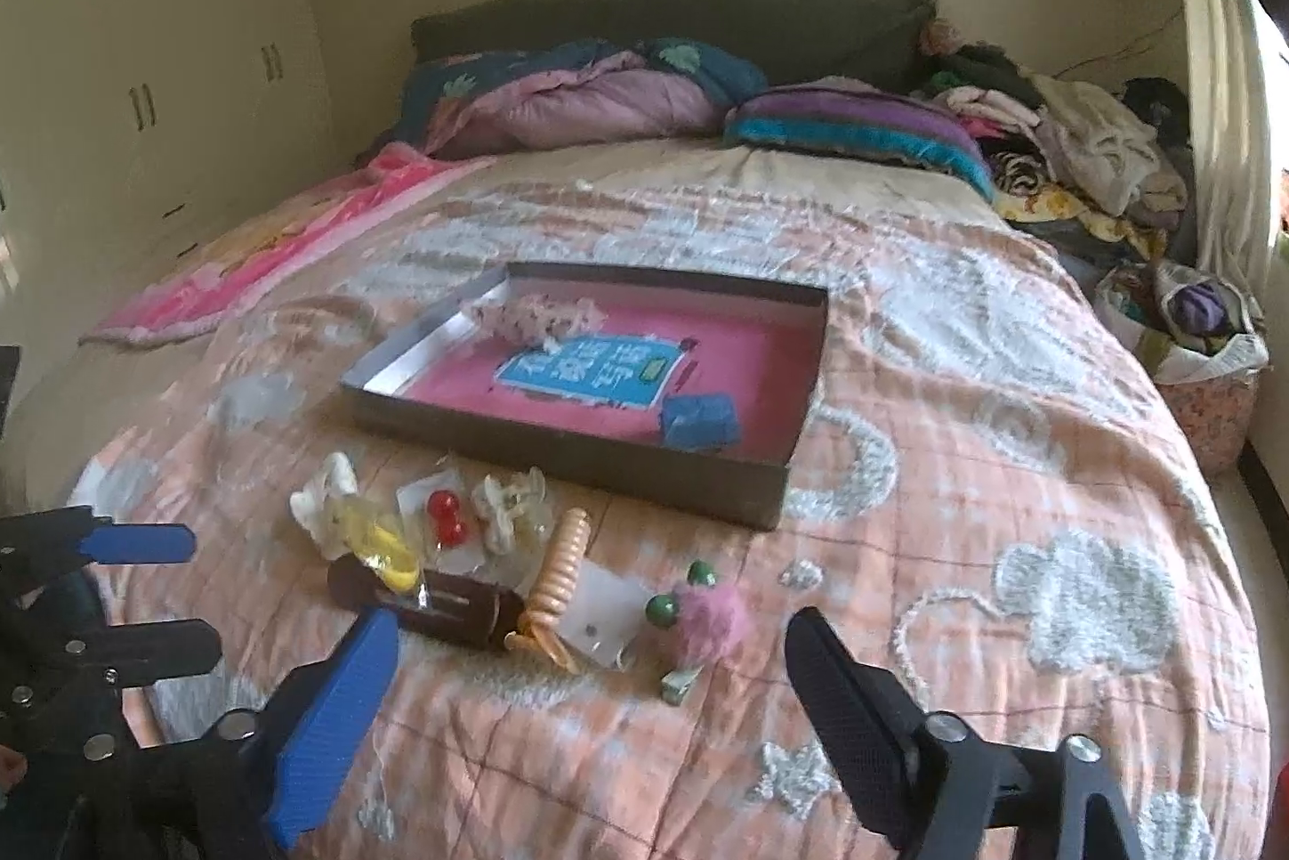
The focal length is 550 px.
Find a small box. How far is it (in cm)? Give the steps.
Position in the image: (692, 420)
Opposite edges: (660, 424), (737, 419)
Size in pixels = sqrt((737 - 660)^2 + (424 - 419)^2) = 77 px
Actual size ≈ 4.2 cm
Depth = focal length * actual size / size in pixels = 550 * 4.2 / 77 = 30.0 cm
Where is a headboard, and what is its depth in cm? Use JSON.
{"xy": [801, 27], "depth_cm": 136.6}
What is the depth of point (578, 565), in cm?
26.4
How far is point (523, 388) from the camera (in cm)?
37.9
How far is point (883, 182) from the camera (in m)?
0.815
